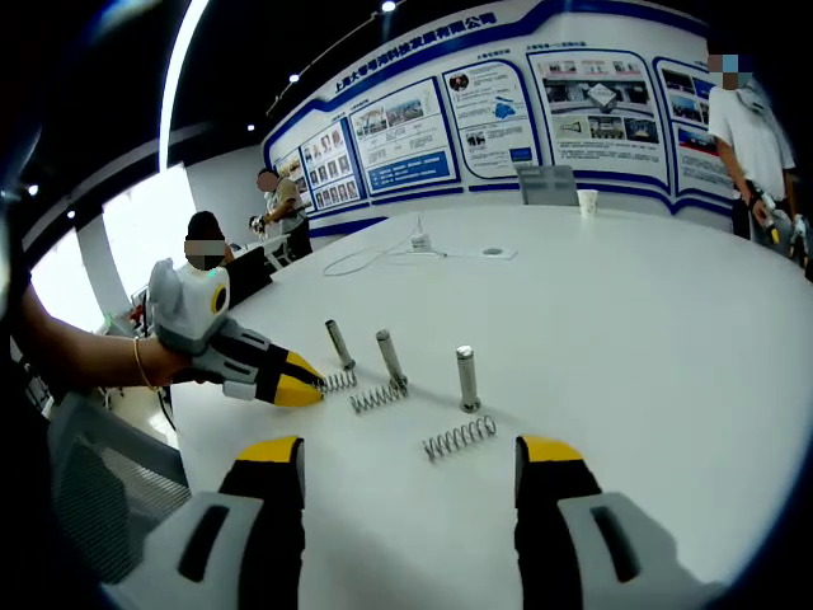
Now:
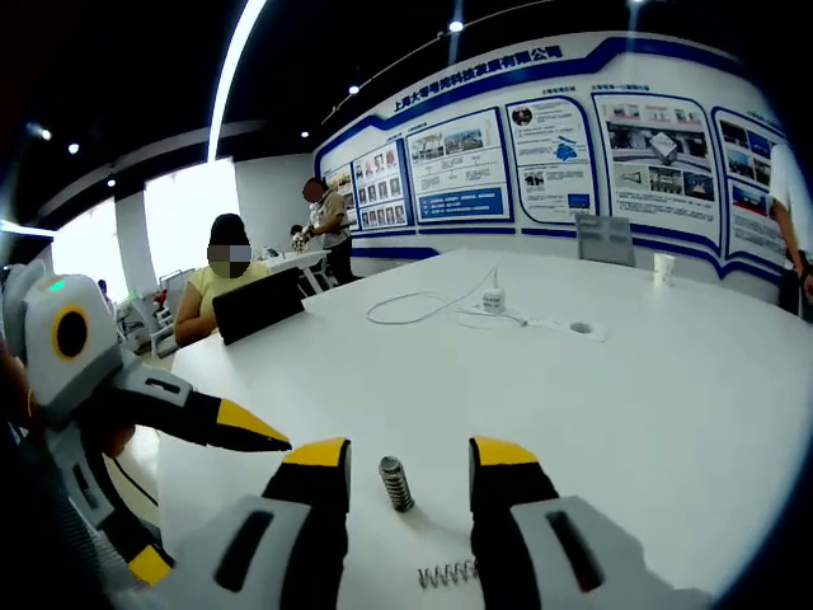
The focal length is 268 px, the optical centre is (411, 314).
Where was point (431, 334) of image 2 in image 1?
[370, 275]
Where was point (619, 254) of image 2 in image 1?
[563, 199]
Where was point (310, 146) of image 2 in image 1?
[258, 138]
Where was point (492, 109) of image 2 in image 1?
[429, 79]
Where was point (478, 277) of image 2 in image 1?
[411, 228]
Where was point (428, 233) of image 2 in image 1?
[381, 203]
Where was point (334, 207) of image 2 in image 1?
[285, 193]
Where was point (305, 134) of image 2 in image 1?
[251, 127]
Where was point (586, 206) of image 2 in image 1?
[528, 158]
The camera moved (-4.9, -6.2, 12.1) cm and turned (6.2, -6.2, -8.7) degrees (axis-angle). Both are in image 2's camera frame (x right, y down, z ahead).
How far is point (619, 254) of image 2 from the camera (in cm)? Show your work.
In image 1: (563, 199)
Lens distortion: too large to triangulate
Estimated depth: about 131.2 cm
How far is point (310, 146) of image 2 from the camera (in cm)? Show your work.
In image 1: (258, 138)
Lens distortion: too large to triangulate
Estimated depth: about 406.2 cm
